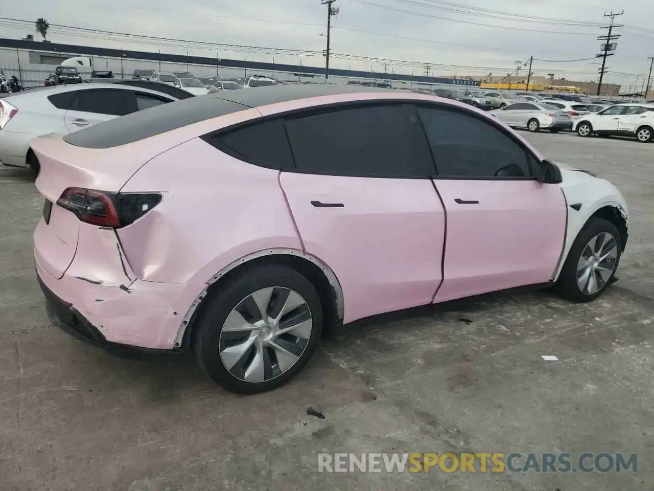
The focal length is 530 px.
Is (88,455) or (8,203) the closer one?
(88,455)

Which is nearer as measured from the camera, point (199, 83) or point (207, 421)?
point (207, 421)

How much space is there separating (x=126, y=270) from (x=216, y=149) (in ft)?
2.41

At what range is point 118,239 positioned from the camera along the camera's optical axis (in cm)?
240

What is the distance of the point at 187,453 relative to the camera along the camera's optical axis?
2.44 m

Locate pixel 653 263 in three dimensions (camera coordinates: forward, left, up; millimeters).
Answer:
(5504, -3404, -189)

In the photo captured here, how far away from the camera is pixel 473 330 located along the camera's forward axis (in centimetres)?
379

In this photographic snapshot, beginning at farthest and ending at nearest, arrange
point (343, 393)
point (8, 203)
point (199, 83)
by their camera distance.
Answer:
point (199, 83) → point (8, 203) → point (343, 393)

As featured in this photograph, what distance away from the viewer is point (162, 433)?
257 centimetres

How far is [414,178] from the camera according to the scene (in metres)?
3.22

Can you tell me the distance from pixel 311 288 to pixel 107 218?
3.55 ft

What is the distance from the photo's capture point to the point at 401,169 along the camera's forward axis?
10.5 feet

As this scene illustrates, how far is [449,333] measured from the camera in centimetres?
372

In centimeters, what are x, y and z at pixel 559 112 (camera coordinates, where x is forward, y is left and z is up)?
(2495, -1099, 626)

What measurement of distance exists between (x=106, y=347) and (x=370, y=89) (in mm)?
2207

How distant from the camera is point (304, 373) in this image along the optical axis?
10.3 ft

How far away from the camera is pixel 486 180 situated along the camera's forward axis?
3525 mm

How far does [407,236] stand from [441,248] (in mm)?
307

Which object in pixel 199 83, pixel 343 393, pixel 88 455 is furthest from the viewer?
pixel 199 83

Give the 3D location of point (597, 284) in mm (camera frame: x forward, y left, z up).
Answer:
(4359, -2232, -323)

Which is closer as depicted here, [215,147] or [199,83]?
[215,147]

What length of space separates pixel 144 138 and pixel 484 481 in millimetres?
2290

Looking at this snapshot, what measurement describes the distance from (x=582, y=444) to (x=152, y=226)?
7.60 ft
